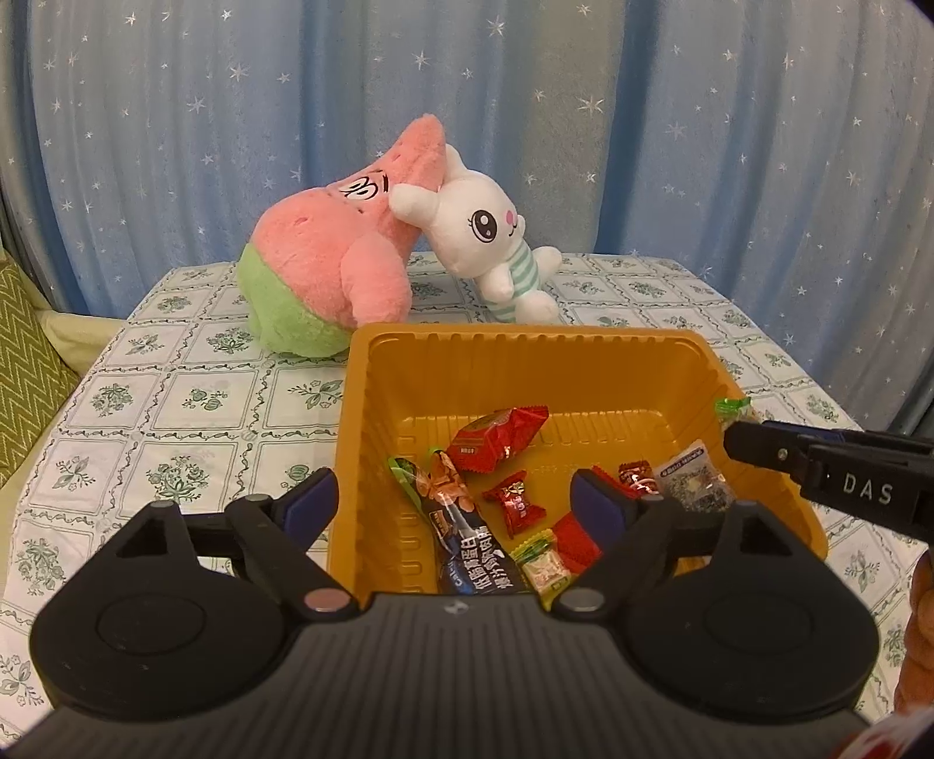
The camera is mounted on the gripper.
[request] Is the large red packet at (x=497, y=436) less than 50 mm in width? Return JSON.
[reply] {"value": true}
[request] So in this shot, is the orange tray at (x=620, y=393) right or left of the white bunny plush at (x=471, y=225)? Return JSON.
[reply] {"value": "right"}
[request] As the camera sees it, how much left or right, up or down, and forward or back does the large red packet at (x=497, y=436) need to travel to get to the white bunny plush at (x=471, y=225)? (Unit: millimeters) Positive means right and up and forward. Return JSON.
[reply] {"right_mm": -12, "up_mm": 161, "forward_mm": 85}
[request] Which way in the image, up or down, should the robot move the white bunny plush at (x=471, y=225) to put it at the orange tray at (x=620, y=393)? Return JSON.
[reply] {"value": "down"}
